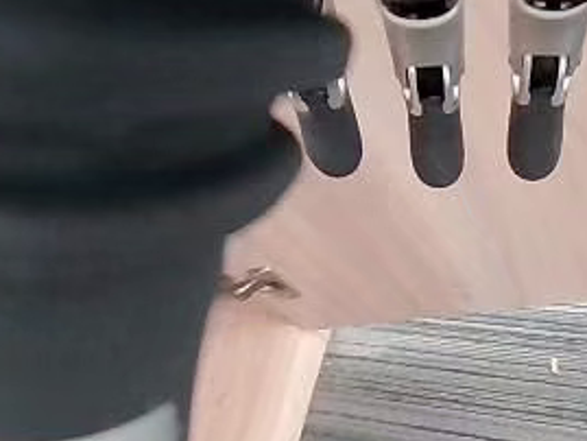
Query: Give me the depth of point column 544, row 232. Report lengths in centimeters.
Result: 51.0 cm.
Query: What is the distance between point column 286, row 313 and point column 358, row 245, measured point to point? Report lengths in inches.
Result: 6.9 in.
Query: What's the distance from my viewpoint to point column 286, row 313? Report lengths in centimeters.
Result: 70.8 cm.
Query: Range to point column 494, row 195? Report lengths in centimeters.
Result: 46.3 cm.
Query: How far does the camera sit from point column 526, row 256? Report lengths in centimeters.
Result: 55.7 cm.
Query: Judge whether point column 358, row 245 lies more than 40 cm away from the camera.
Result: Yes.
